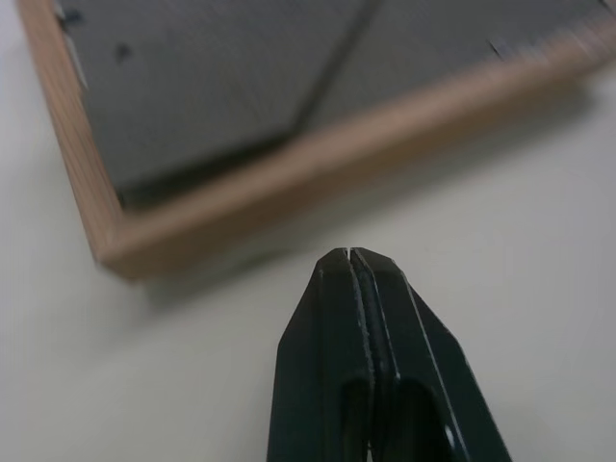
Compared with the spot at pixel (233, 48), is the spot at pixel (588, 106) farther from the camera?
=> yes
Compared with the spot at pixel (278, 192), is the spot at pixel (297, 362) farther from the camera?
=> no
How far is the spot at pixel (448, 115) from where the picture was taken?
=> 11.4 cm
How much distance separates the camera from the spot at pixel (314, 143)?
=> 10.7 cm
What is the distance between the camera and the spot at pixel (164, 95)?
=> 10.8 cm
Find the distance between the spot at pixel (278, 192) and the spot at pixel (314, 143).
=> 1.7 cm
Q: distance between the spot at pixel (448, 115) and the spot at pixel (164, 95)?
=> 8.4 cm
